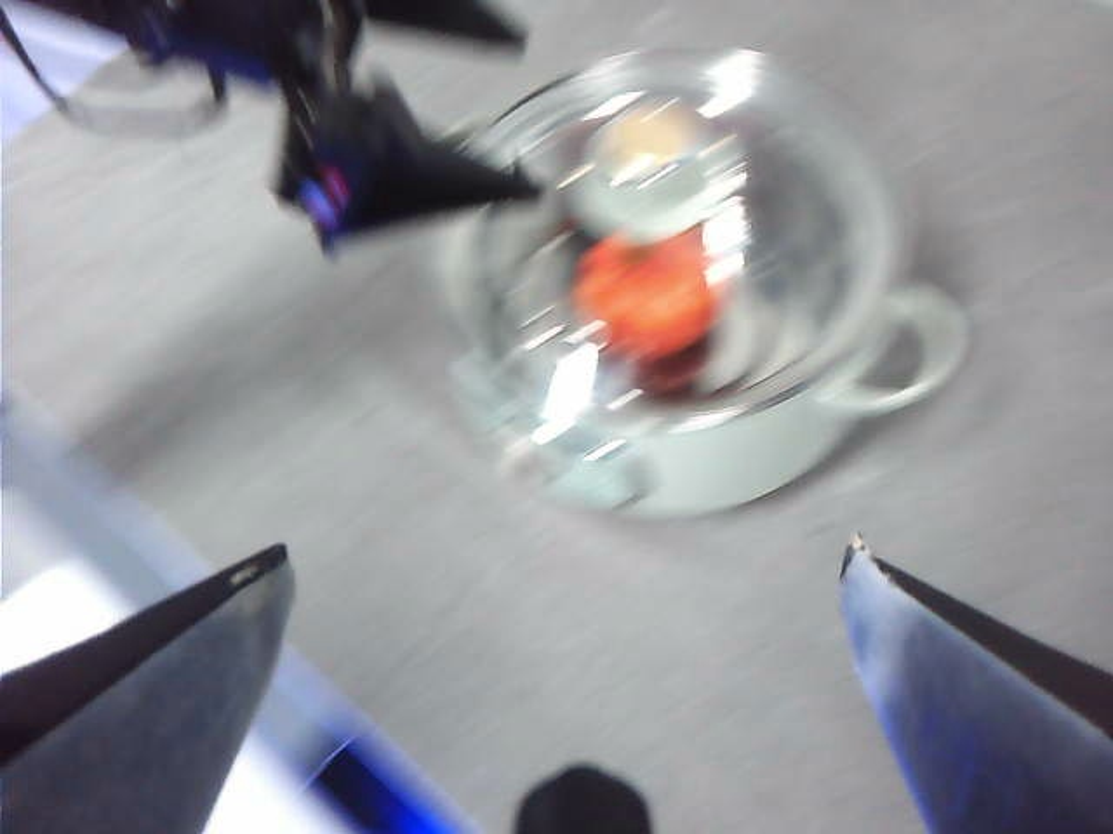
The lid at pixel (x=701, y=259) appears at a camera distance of 43.2cm.
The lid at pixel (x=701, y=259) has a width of 22.6cm.
